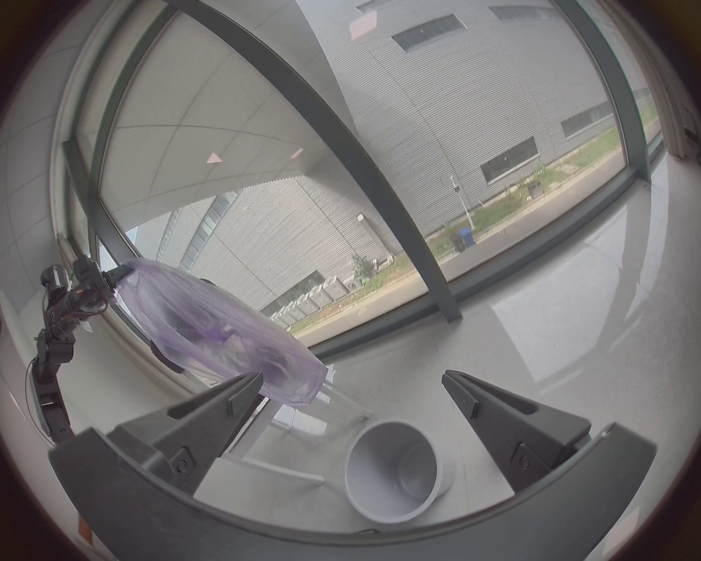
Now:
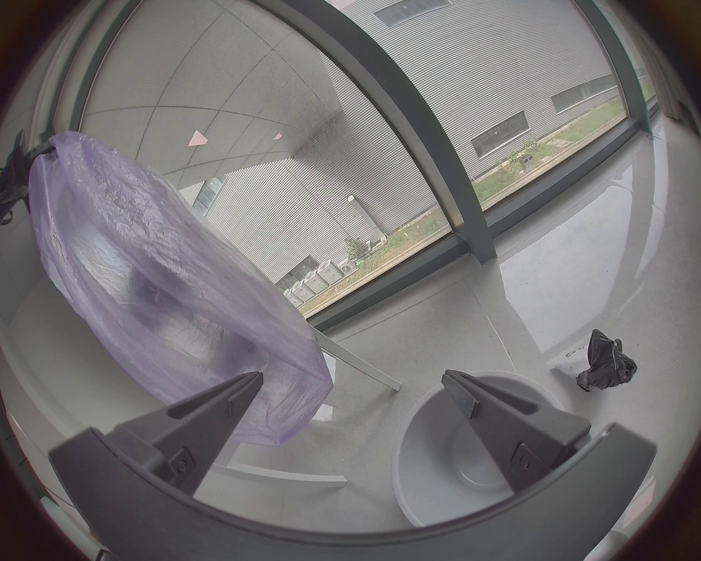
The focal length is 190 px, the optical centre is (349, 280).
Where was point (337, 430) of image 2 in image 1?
[322, 441]
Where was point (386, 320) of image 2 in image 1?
[369, 359]
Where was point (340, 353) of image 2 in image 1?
[324, 390]
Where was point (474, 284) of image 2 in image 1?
[440, 341]
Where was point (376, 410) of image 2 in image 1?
[351, 430]
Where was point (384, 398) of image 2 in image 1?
[358, 422]
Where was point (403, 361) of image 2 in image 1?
[376, 395]
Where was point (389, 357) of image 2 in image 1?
[366, 390]
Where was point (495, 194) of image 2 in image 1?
[472, 261]
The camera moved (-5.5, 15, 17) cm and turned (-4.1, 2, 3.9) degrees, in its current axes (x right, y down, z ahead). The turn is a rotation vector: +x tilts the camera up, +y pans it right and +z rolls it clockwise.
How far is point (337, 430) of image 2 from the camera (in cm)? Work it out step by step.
Same point in image 1: (322, 441)
Lens distortion: too large to triangulate
Depth by eye: about 51.8 cm
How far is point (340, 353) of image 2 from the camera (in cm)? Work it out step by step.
Same point in image 1: (324, 390)
Lens distortion: too large to triangulate
Depth by eye: about 38.0 cm
